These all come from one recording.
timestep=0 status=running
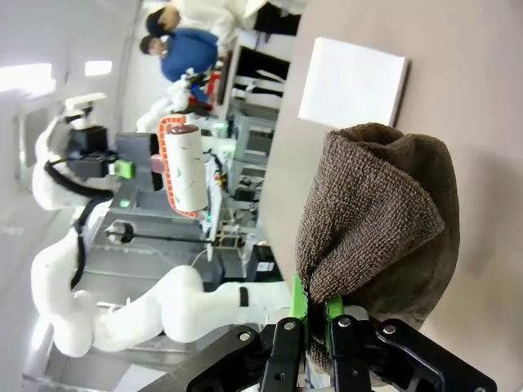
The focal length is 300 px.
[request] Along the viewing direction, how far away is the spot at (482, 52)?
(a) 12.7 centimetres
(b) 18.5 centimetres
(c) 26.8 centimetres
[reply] (b)
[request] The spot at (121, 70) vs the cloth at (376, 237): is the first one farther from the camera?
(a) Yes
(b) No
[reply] (a)
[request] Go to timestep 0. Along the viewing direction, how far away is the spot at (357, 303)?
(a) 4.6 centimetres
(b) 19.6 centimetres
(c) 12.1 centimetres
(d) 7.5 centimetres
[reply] (c)
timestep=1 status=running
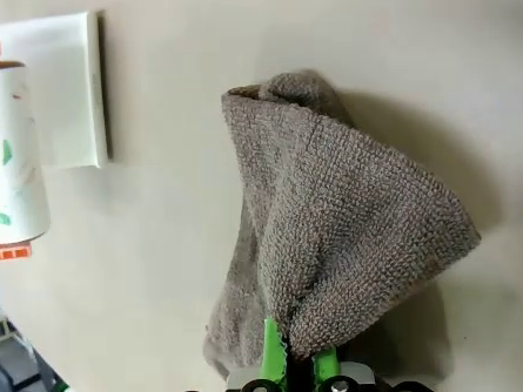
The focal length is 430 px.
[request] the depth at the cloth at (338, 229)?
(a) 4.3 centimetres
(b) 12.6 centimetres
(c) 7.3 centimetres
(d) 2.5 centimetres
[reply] (b)
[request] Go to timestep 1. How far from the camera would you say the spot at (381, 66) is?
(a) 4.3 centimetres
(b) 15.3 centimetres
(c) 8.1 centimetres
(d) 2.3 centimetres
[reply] (b)
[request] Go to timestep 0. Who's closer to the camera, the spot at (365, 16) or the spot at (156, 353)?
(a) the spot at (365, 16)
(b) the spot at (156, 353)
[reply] (a)
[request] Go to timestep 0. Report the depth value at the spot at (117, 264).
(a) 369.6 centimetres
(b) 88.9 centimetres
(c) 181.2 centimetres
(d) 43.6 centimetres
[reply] (a)
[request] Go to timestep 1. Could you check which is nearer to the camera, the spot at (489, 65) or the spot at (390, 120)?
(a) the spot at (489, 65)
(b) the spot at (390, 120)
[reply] (a)
